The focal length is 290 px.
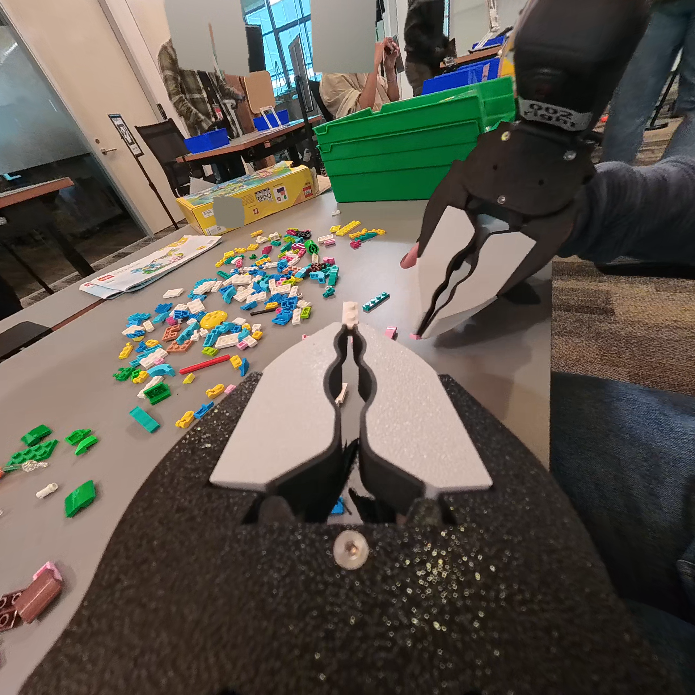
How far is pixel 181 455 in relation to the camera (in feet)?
0.227

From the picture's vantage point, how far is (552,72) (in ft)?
0.412

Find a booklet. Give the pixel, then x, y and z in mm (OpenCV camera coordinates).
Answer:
[150, 263], at (-357, -153, 529)

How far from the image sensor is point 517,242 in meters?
0.190

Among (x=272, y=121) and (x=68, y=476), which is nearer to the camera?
(x=68, y=476)

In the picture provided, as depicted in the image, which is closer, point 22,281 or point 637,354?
point 637,354

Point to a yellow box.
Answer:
(256, 195)

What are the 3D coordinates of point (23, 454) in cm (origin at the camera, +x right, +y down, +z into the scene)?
(-25.8, 8.5, 23.2)

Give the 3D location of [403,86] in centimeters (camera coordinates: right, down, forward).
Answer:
(62.9, -293.9, 328.2)

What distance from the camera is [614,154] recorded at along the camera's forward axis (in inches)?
56.11

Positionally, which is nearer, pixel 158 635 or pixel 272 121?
pixel 158 635

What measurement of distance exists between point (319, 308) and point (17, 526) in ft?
0.892

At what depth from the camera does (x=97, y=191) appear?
10.645 ft

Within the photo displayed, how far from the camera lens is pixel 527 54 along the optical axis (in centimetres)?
12.4

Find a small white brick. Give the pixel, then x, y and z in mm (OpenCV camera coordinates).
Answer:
(350, 315), at (1, -15, 140)

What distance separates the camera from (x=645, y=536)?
0.760 ft

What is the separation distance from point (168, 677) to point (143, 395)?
271 mm

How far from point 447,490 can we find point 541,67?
0.176m

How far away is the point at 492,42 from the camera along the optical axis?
7.971 feet

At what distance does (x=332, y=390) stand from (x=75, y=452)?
0.254 metres

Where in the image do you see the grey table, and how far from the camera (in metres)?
[405,223], 0.441 metres
